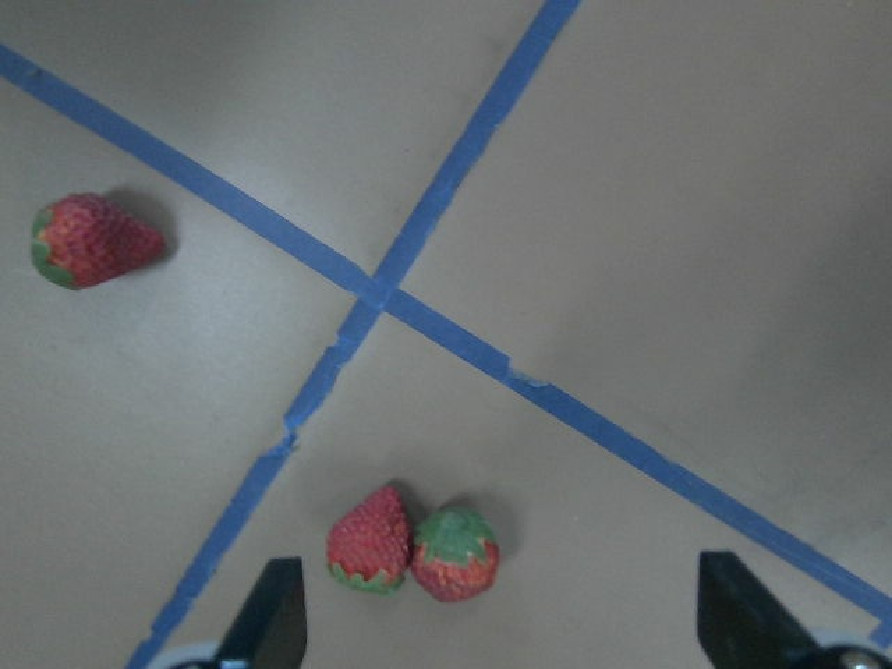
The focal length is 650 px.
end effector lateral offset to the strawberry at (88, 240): 12.6 cm left
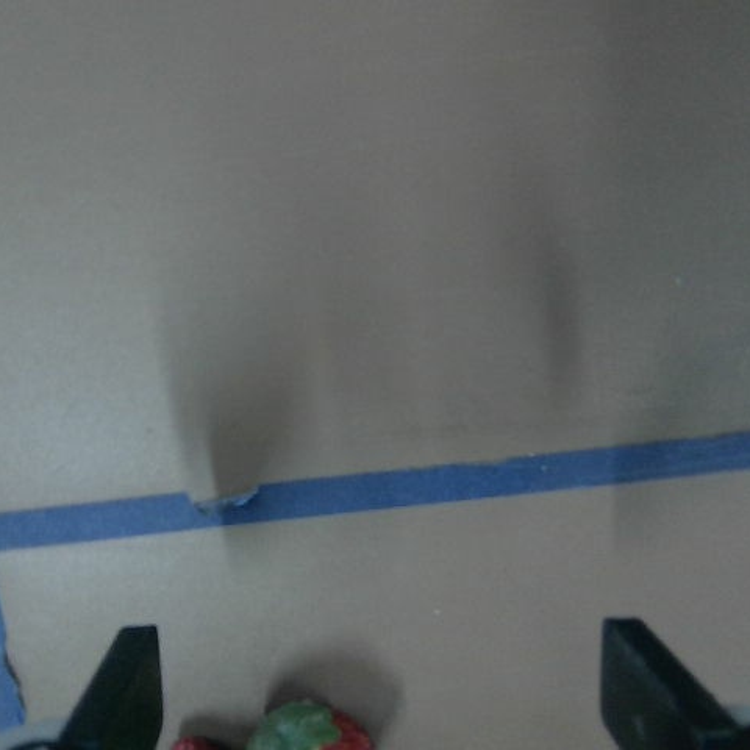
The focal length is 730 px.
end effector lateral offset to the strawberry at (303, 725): 1.6 cm left
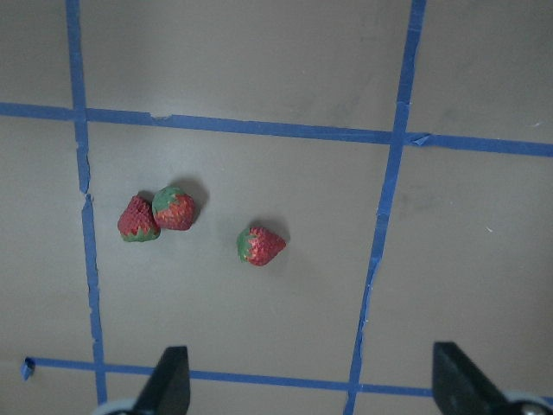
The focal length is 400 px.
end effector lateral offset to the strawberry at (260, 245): 2.7 cm left
